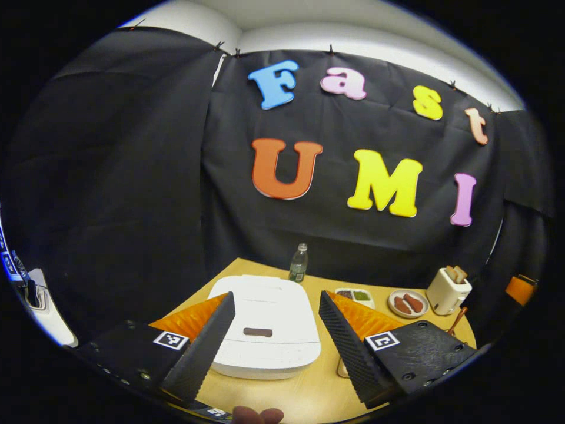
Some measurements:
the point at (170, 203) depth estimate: 67.3 centimeters
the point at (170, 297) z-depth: 68.2 centimeters
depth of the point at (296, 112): 73.8 centimeters
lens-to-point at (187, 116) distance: 64.4 centimeters
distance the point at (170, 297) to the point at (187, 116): 93.5 centimeters
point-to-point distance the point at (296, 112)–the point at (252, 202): 50.8 centimeters
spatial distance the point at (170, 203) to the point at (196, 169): 21.9 centimeters
